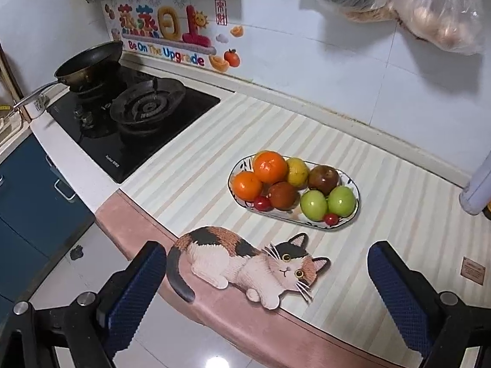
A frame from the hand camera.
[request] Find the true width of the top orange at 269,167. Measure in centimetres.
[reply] 6.7 centimetres
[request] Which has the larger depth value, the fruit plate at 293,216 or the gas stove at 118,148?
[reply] The gas stove
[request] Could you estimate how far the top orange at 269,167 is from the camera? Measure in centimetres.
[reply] 50.2 centimetres
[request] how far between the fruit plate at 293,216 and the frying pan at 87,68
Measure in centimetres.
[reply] 85.5 centimetres
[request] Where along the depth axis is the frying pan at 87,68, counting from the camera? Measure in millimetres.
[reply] 741 millimetres
